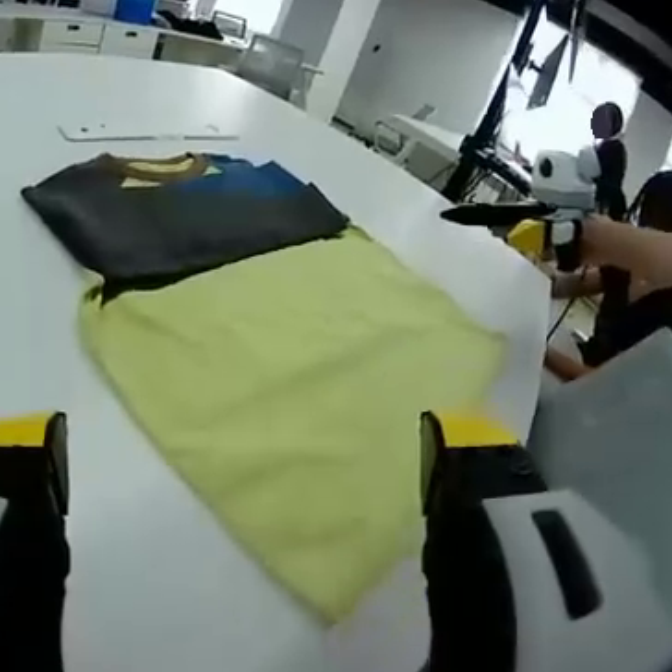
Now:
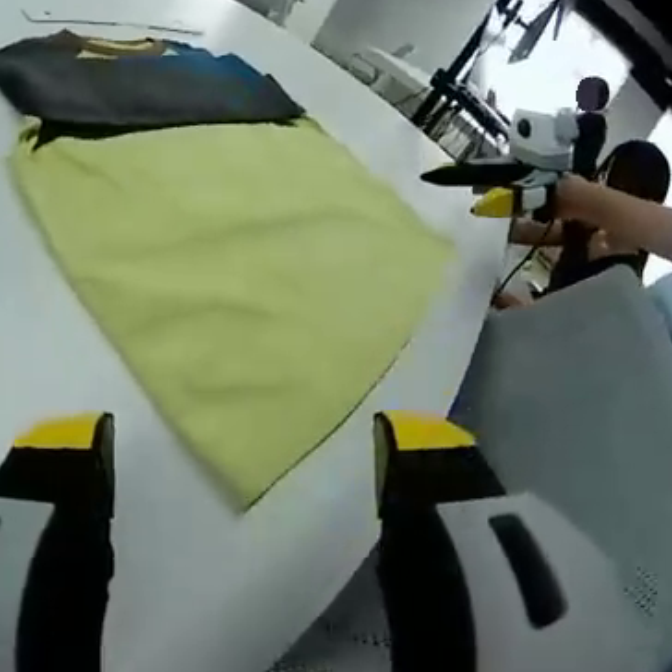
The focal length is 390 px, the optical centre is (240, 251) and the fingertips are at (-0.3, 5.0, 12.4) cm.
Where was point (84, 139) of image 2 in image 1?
[145, 290]
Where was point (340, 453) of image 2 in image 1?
[408, 572]
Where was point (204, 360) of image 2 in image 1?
[287, 513]
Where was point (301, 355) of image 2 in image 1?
[372, 492]
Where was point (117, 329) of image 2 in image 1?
[210, 492]
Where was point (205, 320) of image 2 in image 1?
[287, 474]
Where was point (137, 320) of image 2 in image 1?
[227, 482]
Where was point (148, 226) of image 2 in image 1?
[223, 385]
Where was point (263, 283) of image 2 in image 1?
[334, 427]
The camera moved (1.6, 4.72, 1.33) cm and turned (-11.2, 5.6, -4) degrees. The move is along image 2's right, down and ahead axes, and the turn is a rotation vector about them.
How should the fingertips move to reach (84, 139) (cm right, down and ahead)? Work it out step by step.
Match in image 1: (145, 290)
Lens distortion: too large to triangulate
Estimated depth: about 24.2 cm
Right of the camera: about -10.6 cm
Down from the camera: about -7.6 cm
Offset = (right, down, depth) - fingertips = (-10.6, -7.6, 24.2) - (-0.3, 5.0, 12.4) = (-10.3, -12.6, 11.8) cm
If I closed now, would that point be between the fingertips? no
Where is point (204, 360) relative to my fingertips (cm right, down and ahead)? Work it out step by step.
Match in image 1: (287, 513)
Lens distortion: too large to triangulate
Estimated depth: about 17.3 cm
Right of the camera: about -1.7 cm
Down from the camera: about 5.0 cm
Offset = (right, down, depth) - fingertips = (-1.7, 5.0, 17.3) - (-0.3, 5.0, 12.4) = (-1.4, 0.0, 4.9) cm
If I closed now, would that point be between the fingertips? no
